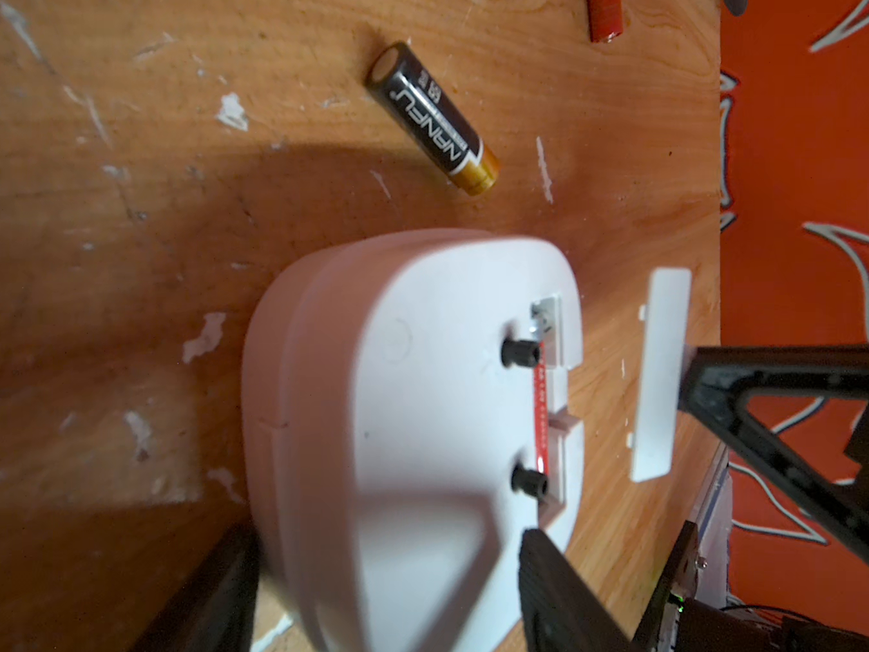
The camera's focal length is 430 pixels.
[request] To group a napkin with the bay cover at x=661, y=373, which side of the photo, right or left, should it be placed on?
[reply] Right.
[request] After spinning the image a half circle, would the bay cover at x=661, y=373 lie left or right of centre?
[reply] Left.
